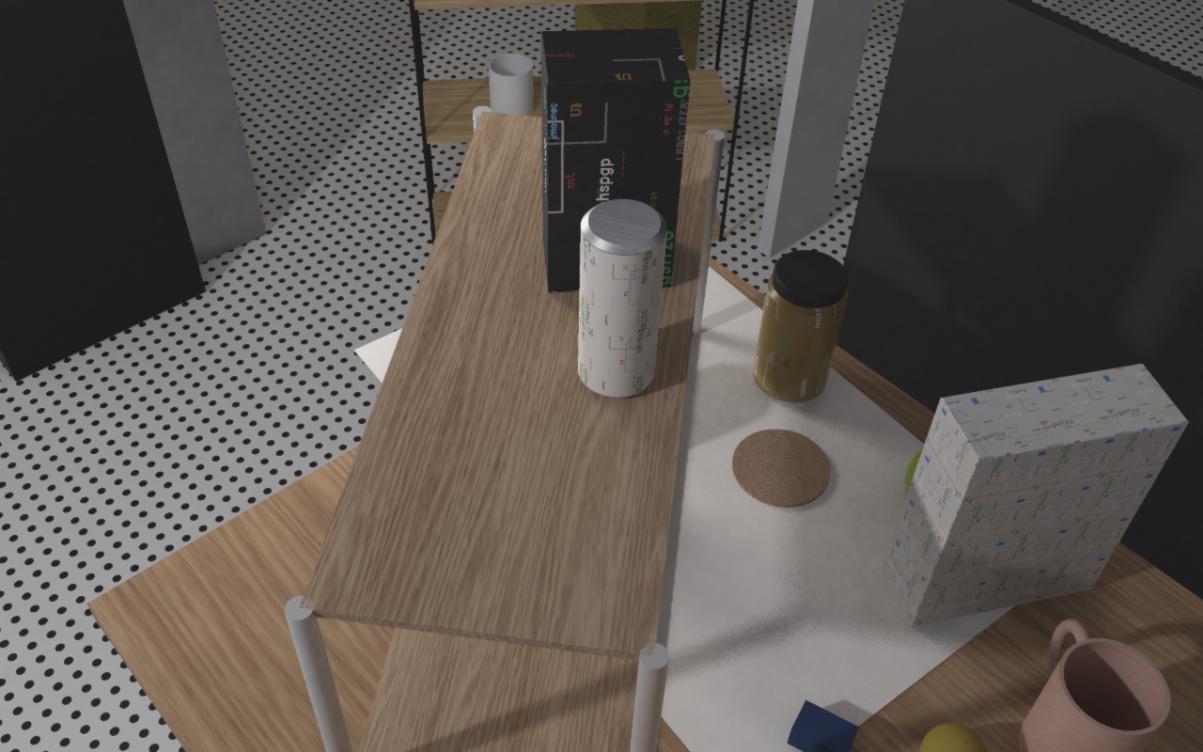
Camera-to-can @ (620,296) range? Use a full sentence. The z-distance from the camera to the can @ (620,296) is 72.6 cm.
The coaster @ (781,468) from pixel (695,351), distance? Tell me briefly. distance from the coaster @ (781,468) to pixel (695,351) is roughly 16.8 cm
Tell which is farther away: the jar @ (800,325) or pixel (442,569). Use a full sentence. Of the jar @ (800,325) and pixel (442,569), the camera is farther from the jar @ (800,325).
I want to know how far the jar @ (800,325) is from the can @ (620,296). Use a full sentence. The straight-line distance between the jar @ (800,325) and the can @ (620,296) is 35.8 cm.
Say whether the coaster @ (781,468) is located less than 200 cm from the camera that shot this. Yes.
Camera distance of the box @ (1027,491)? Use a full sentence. Seen from the camera, the box @ (1027,491) lies at a depth of 84.4 cm.
